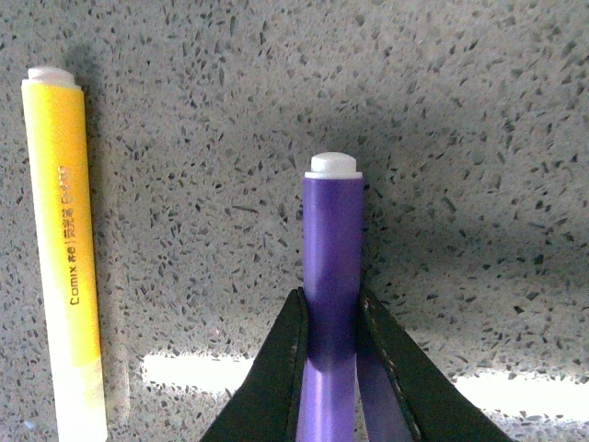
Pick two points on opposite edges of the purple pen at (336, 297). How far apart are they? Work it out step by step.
Physical size: about 1.3 cm
Edge pixels: (306, 296), (357, 298)
Size in pixels = sqrt((357 - 306)^2 + (298 - 296)^2) = 51 px
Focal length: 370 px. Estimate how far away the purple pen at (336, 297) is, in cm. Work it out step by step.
Distance from the camera = focal length * physical size / size in pixels = 370 * 1.3 / 51 = 9.4 cm
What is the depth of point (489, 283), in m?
0.09
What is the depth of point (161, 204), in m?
0.12
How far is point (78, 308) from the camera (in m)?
0.12
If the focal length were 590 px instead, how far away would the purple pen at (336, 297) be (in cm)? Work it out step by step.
Distance from the camera = focal length * physical size / size in pixels = 590 * 1.3 / 51 = 15.0 cm
